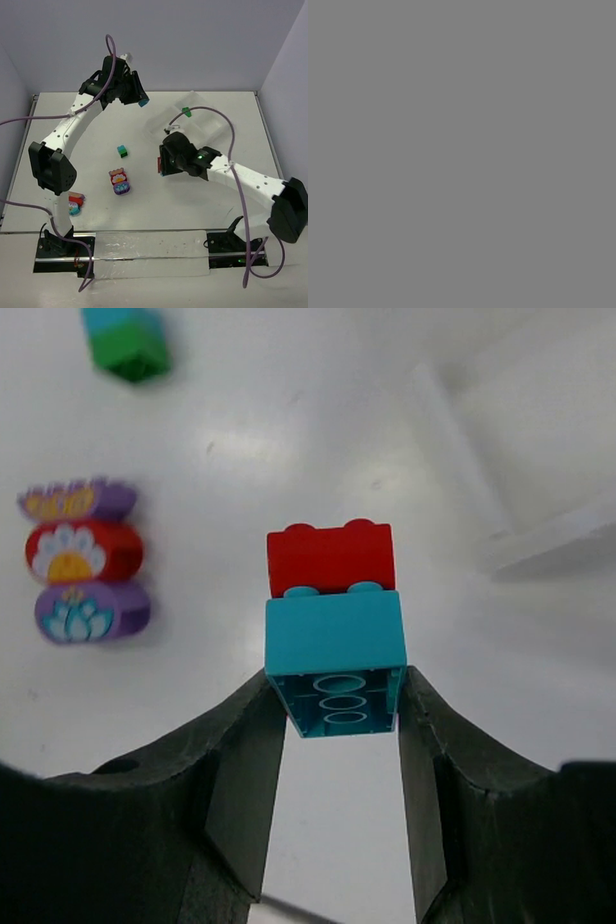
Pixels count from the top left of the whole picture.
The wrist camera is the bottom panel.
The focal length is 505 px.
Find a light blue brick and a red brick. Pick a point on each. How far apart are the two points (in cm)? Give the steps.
Light blue brick: at (334, 661), depth ≈ 11.2 cm
Red brick: at (331, 558), depth ≈ 12.6 cm
Offset in the image plane ≈ 2.4 cm
Depth offset = 12.6 − 11.2 = 1.4 cm
Distance = √(offset in the image plane² + depth offset²) = √(2.4² + 1.4²) = 2.8 cm
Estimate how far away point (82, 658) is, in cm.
34.9
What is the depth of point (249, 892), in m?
0.10
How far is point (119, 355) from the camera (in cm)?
28.3
